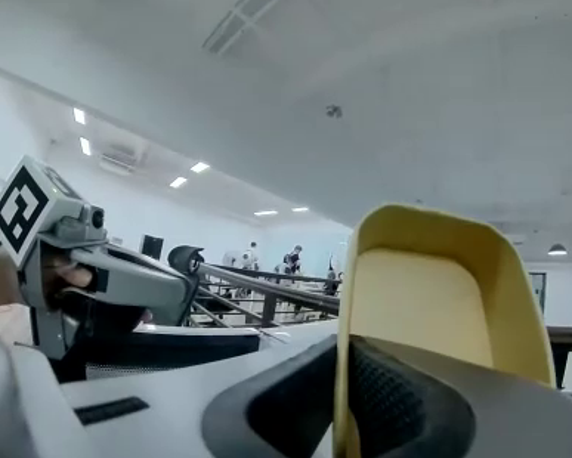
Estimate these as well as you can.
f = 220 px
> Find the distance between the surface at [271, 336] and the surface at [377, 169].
418.1 centimeters
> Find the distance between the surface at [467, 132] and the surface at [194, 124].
375.5 centimeters
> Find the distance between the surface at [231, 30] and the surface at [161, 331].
286.7 centimeters
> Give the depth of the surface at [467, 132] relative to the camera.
242.8 centimeters
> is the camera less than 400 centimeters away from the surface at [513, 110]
yes
